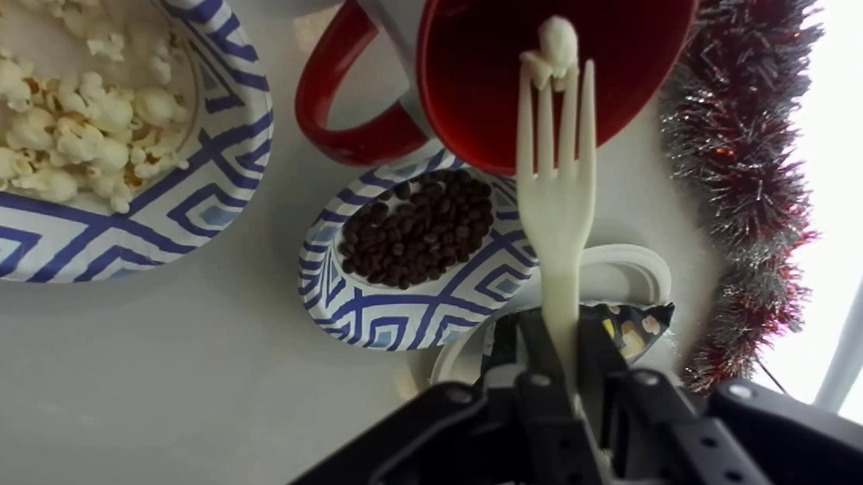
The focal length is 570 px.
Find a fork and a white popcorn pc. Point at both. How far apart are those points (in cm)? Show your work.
Fork: at (558, 209), depth ≈ 17.0 cm
White popcorn pc: at (558, 48), depth ≈ 15.8 cm
Gap in the image plane ≈ 4.4 cm
Depth gap = 17.0 - 15.8 = 1.2 cm
Straight-line distance = √(gap in the image plane² + depth gap²) = √(4.4² + 1.2²) = 4.6 cm
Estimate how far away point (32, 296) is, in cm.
27.8
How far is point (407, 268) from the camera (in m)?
0.347
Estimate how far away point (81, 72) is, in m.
0.209
